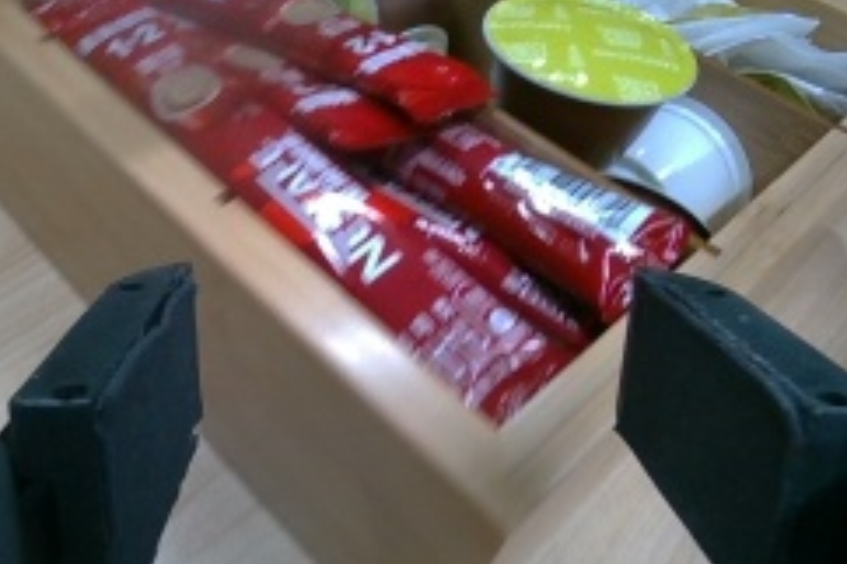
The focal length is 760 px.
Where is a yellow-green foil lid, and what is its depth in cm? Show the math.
Position in the image: (575, 40)
Edge pixels: (484, 20), (694, 73)
Span in the image = √((694 - 484)² + (73 - 20)²) = 217 px
Physical span ≈ 5.2 cm
Distance = focal length × physical span / span in the image = 760 × 5.2 / 217 = 18.2 cm
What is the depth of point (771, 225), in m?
0.160
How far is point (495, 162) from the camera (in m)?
0.167
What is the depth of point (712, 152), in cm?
20.3
